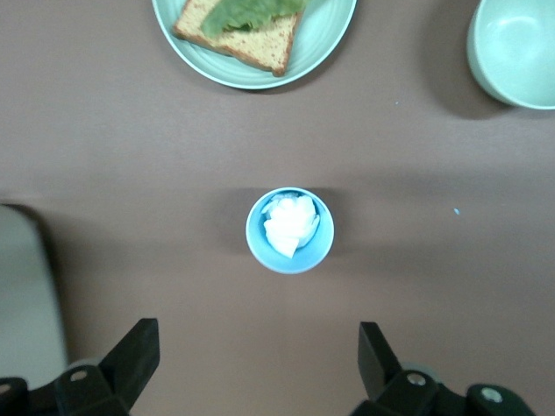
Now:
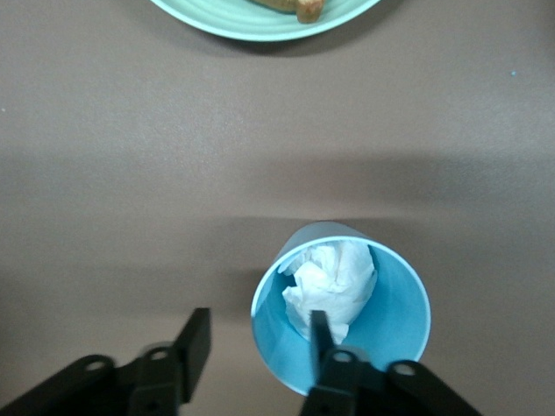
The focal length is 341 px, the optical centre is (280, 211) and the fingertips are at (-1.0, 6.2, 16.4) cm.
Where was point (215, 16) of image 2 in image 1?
[226, 73]
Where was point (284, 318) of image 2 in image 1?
[265, 240]
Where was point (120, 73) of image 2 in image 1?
[172, 104]
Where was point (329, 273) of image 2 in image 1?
[289, 212]
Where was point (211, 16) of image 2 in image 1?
[224, 73]
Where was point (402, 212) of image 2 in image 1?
[337, 183]
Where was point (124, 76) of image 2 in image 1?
[174, 106]
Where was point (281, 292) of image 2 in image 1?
[263, 223]
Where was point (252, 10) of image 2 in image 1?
[247, 69]
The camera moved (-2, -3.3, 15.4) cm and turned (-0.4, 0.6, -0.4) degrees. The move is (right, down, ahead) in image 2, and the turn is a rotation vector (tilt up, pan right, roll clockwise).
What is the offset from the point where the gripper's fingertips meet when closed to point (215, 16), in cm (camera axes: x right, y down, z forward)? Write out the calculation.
In image 1: (226, 73)
Lens distortion: small
With the camera's turn undone = (226, 73) rotated by (0.4, -0.6, 0.4) degrees = (223, 70)
Shift in y = 70 − 16 = 54 px
Pixels from centre = 70 − 211 = -141 px
Depth = (focal length × move down − pixels from centre × move ahead) / shift = (341 × (-3.3) − (-141) × 15.4) / 54 = (-1125.3 − (-2171.4)) / 54 = 1046.1 / 54 = 19.4 cm
Right of the camera ≈ -3.7 cm
Down from the camera ≈ -11.3 cm
Offset = (right, down, depth) − fingertips = (-3.7, -11.3, 19.4) − (-1.0, 6.2, 16.4) = (-2.7, -17.5, 3.0) cm
Between the fingers? no
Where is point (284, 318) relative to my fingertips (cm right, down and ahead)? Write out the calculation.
In image 1: (265, 240)
Lens distortion: small
With the camera's turn undone = (265, 240) rotated by (0.4, -0.6, 0.4) degrees = (261, 238)
Shift in y = 238 − 318 = -80 px
Pixels from centre = 238 − 211 = 27 px
Depth = (focal length × move down − pixels from centre × move ahead) / shift = (341 × (-3.3) − 27 × 15.4) / (-80) = (-1125.3 − 415.8) / (-80) = -1541.1 / (-80) = 19.3 cm
Right of the camera = (x − centre x) × depth / focal length = (284 − 280) × 19.3 / 341 = 0.2 cm
Down from the camera = (y − centre y) × depth / focal length = (318 − 211) × 19.3 / 341 = 6.1 cm
Offset = (right, down, depth) − fingertips = (0.2, 6.1, 19.3) − (-1.0, 6.2, 16.4) = (1.2, -0.1, 2.9) cm
Between the fingers? no
